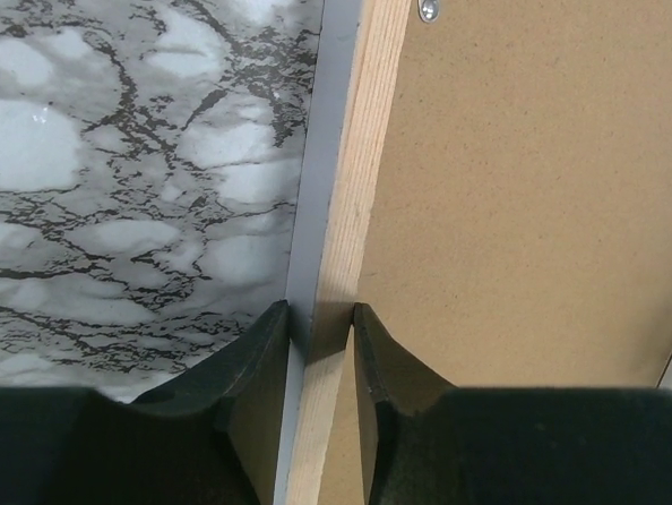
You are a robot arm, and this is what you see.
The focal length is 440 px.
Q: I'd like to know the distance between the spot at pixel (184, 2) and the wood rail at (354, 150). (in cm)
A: 5.5 centimetres.
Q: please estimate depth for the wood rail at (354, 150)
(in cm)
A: 12.3 centimetres.
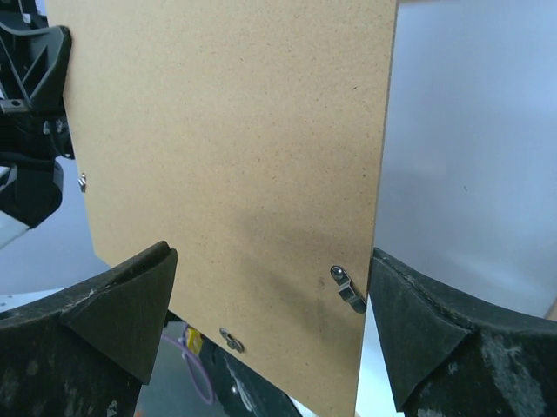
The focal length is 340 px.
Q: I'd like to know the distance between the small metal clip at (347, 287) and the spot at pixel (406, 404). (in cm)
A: 4.8 centimetres.
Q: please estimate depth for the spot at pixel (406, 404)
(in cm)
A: 9.8 centimetres.
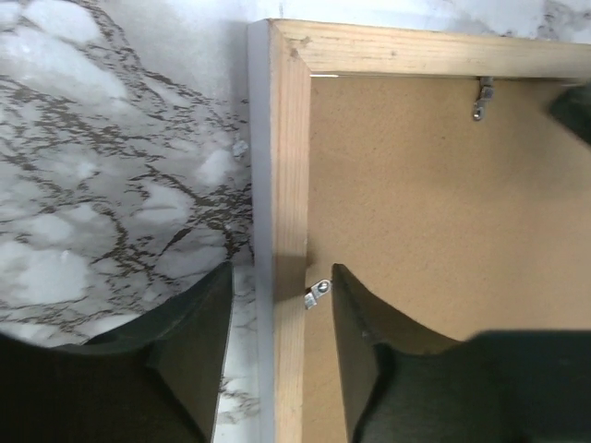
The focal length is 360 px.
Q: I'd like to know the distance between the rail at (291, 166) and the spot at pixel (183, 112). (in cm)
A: 4.2 centimetres.
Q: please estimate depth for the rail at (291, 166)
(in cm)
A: 12.6 centimetres.
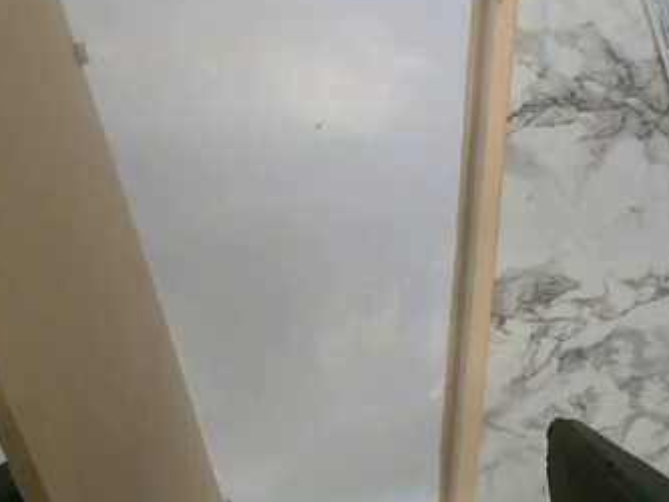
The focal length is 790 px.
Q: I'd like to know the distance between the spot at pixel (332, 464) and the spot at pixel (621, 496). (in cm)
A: 36.5 centimetres.
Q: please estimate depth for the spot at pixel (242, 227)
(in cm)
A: 41.0 centimetres.
